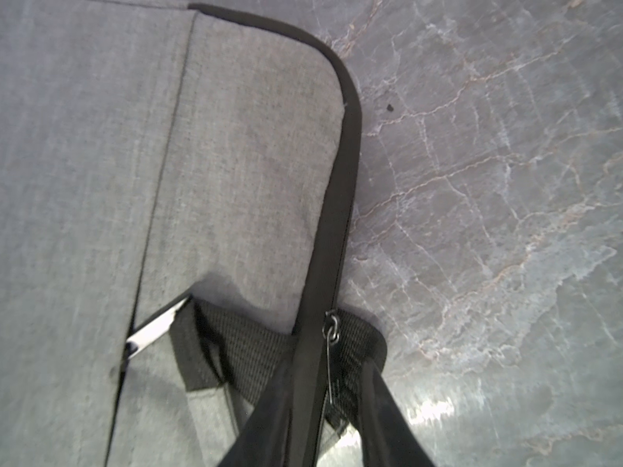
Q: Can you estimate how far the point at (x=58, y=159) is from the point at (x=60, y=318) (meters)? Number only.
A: 0.067
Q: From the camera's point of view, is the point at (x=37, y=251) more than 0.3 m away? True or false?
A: false
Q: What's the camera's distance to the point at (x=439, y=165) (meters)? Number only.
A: 0.123
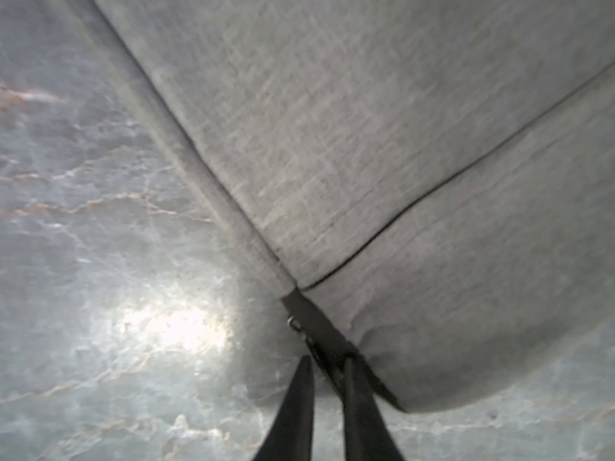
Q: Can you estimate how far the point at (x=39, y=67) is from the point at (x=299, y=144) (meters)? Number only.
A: 0.085
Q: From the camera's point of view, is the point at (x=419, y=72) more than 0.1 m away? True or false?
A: false
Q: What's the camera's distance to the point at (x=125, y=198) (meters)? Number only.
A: 0.092
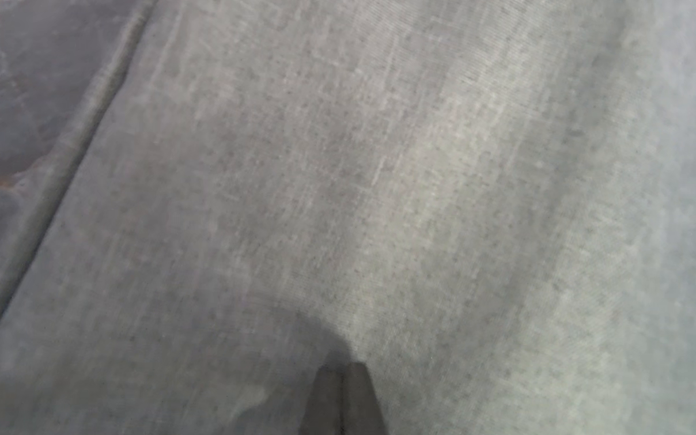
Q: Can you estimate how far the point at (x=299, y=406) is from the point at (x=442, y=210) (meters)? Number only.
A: 0.056
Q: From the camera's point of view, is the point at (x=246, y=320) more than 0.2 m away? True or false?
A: false
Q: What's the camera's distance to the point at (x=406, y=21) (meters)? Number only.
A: 0.086
